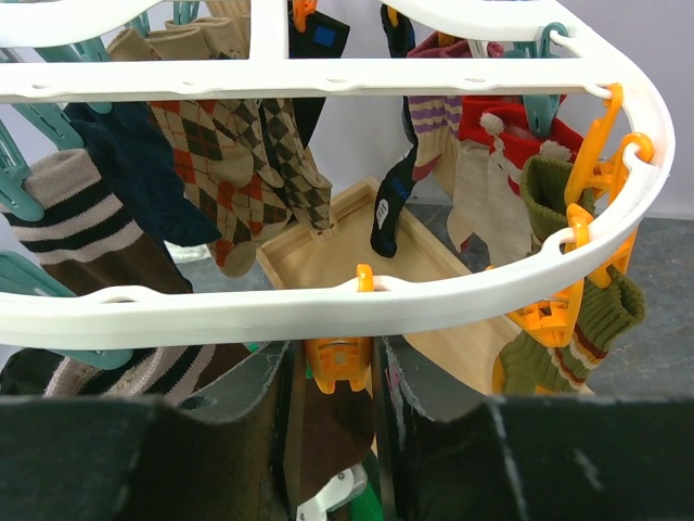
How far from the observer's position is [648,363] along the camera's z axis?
1.686 ft

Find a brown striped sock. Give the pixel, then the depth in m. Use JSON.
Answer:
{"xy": [76, 223], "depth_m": 0.240}

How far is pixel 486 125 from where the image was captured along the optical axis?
0.986 ft

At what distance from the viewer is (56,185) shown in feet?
0.748

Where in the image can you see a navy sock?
(146, 163)

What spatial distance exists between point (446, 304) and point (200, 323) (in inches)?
2.38

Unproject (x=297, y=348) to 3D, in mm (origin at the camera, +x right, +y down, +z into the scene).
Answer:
(-13, 23, 112)

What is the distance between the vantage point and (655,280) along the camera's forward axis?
0.570m

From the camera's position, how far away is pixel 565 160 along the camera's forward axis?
0.269 meters

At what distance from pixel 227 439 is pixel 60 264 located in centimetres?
24.8

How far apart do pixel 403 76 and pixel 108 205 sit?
185 mm

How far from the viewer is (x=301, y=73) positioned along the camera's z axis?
0.605 feet

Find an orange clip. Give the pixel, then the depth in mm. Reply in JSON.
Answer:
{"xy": [338, 364], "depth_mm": 128}

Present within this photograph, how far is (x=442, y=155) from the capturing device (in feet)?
1.669

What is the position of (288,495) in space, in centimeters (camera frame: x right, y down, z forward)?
(-1.2, 5.1, 9.2)

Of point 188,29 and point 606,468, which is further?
point 188,29

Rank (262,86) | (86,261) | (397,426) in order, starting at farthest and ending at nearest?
(86,261) > (262,86) > (397,426)

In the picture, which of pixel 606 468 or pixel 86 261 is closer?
pixel 606 468

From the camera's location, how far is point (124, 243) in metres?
0.261

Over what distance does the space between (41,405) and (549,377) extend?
35.8cm
